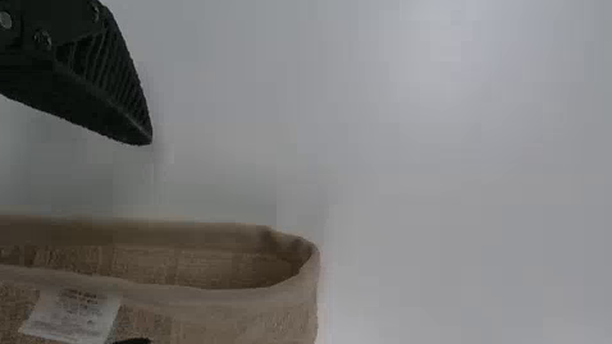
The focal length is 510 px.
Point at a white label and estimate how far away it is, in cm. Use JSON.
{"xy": [72, 316], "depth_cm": 19.7}
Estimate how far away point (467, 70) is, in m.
0.277
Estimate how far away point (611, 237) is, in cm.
39.7
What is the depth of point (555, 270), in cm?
37.3
